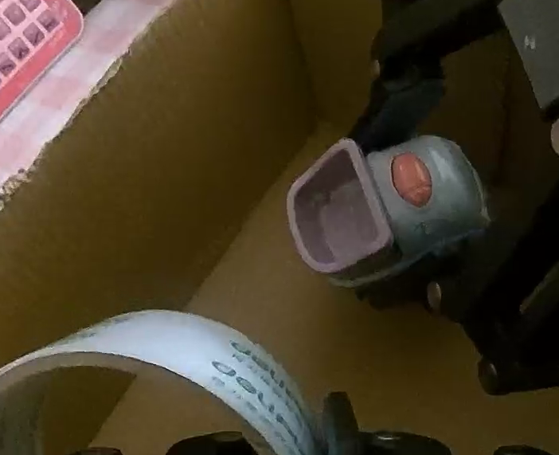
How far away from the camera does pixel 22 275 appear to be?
0.172m

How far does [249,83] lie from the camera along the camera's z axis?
0.752 feet

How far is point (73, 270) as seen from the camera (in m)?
0.190

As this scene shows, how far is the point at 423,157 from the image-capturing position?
6.78 inches

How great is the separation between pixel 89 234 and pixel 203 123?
59 millimetres

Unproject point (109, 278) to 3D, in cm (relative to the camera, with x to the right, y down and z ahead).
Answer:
(-6.1, 1.8, 20.7)

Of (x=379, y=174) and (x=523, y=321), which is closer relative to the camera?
(x=523, y=321)

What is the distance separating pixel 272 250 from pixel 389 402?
0.278 feet

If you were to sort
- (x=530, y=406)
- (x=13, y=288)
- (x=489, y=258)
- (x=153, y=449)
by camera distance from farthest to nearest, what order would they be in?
(x=153, y=449) → (x=530, y=406) → (x=13, y=288) → (x=489, y=258)

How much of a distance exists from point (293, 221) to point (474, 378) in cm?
9.3

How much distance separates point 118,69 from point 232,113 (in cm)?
6.2

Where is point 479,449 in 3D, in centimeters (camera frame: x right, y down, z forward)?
(7.2, 8.0, 19.5)

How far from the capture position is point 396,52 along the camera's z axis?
15.0cm

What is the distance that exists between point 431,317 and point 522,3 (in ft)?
0.482

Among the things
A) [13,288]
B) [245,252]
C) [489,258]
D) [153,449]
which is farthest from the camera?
[245,252]

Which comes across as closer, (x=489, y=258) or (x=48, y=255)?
(x=489, y=258)

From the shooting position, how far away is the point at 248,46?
21.9cm

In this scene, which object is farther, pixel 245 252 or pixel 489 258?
pixel 245 252

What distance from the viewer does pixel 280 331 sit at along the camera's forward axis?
238 mm

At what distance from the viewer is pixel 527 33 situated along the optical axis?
101 mm

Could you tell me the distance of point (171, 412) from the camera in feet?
0.759

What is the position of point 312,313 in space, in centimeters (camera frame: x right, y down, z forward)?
(1.3, 3.5, 23.8)

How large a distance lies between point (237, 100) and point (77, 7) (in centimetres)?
26.9
